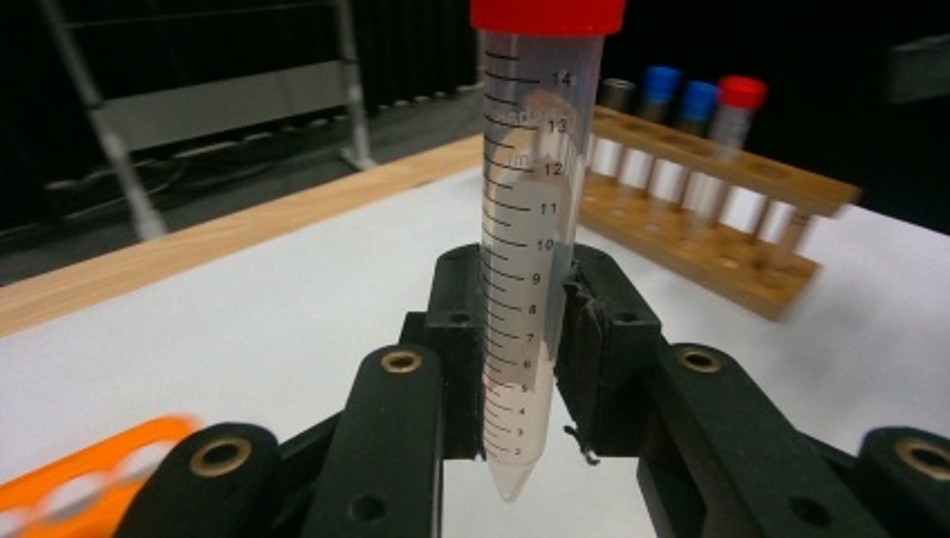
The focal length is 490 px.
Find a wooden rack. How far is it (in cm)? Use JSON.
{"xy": [753, 270], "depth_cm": 33.1}
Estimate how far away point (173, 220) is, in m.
1.545
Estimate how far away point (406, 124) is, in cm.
229.6
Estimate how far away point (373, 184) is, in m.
0.496
